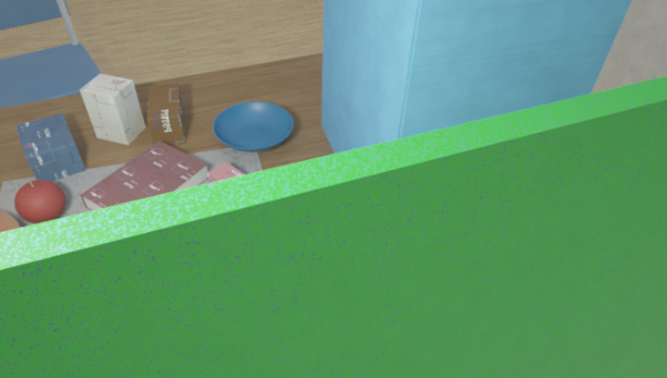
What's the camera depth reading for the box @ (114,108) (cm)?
103.2

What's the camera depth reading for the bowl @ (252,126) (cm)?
114.9

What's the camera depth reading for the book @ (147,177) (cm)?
97.1

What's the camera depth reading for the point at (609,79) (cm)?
248.2

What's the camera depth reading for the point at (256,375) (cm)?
32.0

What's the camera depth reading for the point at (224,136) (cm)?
110.4

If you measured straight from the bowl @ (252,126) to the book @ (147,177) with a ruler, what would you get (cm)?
27.5

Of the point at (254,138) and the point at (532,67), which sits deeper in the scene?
point at (254,138)

